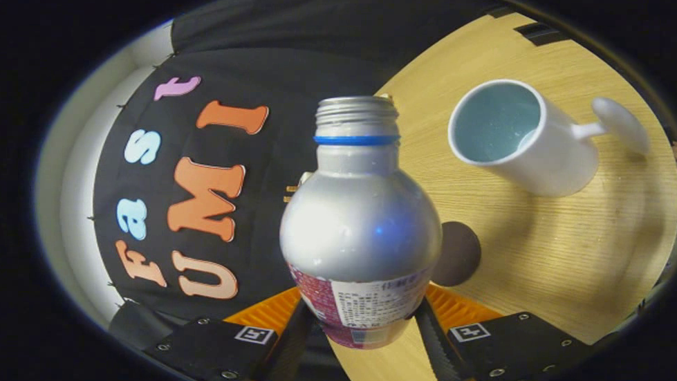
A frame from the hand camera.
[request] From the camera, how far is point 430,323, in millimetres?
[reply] 80 millimetres
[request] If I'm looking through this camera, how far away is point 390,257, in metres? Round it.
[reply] 0.07 metres
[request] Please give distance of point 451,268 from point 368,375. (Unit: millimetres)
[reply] 319 millimetres
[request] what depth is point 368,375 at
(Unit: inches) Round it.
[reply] 11 inches
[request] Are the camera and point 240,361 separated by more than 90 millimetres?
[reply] no
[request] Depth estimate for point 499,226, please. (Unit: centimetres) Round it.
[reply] 16 centimetres
